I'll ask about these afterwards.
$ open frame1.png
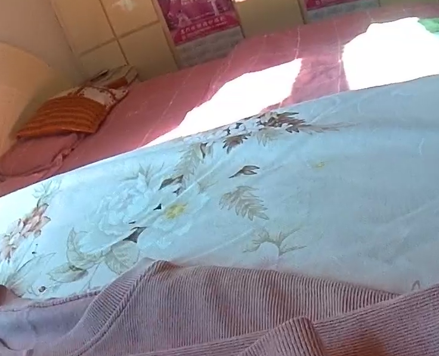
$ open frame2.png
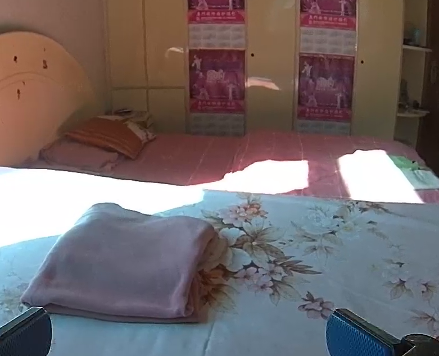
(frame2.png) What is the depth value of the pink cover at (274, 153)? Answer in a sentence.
It's roughly 6.7 feet from the lens.
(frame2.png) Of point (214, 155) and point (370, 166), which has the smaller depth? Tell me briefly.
Point (370, 166), it seems.
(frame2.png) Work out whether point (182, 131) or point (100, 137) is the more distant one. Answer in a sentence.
Point (182, 131) sits farther back.
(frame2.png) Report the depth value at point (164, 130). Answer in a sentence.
It's roughly 9.9 feet from the lens.
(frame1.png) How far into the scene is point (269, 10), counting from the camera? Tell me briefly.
Roughly 7.6 feet.
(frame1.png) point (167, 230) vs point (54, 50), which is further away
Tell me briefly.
Point (54, 50), by depth.
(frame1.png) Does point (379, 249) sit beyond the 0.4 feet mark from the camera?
yes
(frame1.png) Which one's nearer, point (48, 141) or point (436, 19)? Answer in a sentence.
Point (436, 19) is closer to the camera.
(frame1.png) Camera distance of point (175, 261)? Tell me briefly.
Looks like 0.9 feet.
